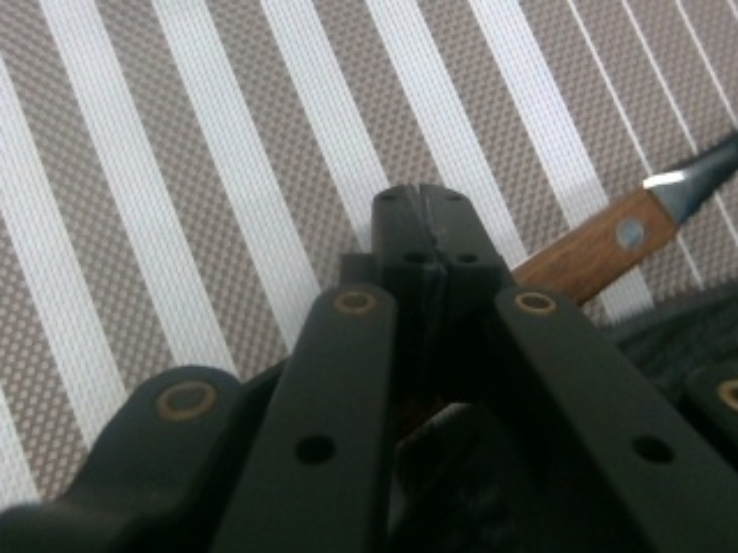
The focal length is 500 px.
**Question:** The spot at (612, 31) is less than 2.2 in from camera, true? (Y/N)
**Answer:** N

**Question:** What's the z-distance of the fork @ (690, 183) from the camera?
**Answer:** 4.5 in

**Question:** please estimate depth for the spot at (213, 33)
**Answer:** 4.5 in

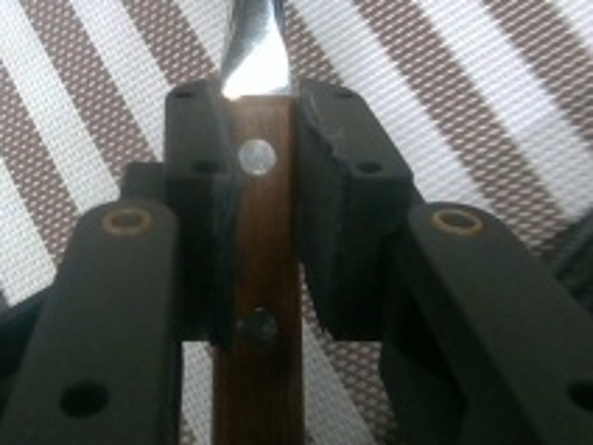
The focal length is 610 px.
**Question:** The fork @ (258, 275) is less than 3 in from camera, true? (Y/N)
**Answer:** N

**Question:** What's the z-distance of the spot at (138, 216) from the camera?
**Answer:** 3.1 in

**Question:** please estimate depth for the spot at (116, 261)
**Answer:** 2.7 in

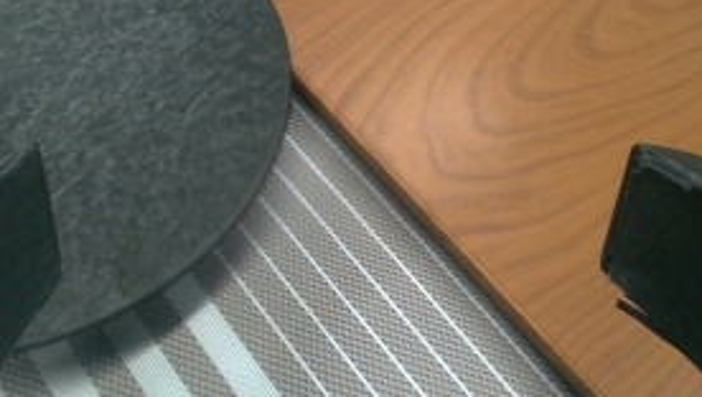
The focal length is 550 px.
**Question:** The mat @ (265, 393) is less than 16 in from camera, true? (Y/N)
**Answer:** Y

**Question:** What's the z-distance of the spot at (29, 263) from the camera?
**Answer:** 3.1 in

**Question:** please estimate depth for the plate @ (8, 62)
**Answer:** 7.9 in

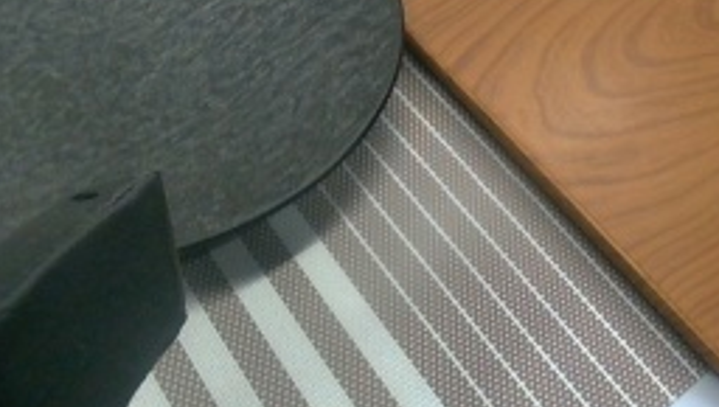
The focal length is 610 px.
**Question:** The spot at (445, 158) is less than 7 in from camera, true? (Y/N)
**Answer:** N

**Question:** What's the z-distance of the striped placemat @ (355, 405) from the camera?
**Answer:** 7.3 in

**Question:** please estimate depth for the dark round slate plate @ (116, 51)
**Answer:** 10.0 in

